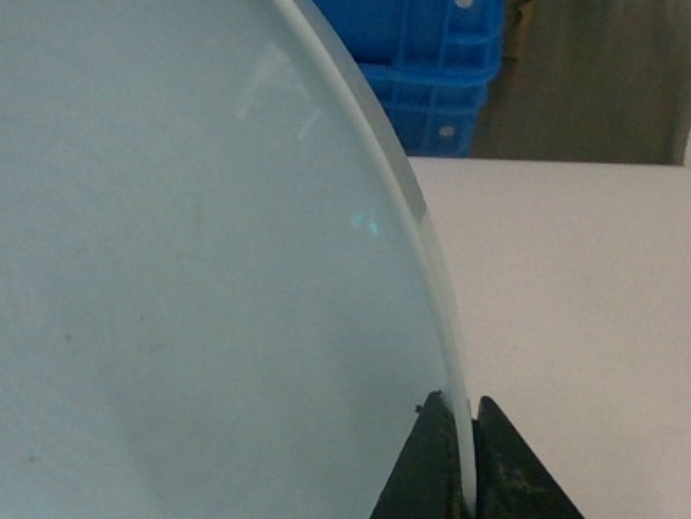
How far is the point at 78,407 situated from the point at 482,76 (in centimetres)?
37.5

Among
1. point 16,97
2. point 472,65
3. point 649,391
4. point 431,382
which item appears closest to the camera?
point 431,382

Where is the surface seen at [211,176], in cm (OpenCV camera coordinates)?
(-2.0, -1.2, 10.8)

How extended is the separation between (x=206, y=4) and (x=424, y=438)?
0.06 metres

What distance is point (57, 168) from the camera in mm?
124

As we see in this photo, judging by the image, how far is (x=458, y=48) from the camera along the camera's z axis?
45.3 cm

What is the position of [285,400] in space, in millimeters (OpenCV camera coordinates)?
(-10, 24, 119)

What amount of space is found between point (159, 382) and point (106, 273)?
2.3cm

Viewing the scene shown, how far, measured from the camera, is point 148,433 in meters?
0.14

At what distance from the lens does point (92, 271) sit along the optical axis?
13.0 cm

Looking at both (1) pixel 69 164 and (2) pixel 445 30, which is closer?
(1) pixel 69 164

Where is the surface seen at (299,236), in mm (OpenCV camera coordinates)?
(-7, -3, 103)

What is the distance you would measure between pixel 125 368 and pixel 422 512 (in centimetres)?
8.0

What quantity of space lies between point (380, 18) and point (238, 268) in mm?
361

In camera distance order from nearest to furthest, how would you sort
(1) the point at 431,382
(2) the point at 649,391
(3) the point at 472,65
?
(1) the point at 431,382 < (2) the point at 649,391 < (3) the point at 472,65

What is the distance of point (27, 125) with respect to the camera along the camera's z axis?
0.12m

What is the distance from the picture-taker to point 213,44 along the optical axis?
0.10 meters

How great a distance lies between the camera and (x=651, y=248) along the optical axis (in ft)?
1.47

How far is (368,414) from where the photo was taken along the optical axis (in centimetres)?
10.9

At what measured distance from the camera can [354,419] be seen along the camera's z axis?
0.365 ft

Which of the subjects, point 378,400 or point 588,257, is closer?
point 378,400

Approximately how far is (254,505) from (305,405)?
31 mm
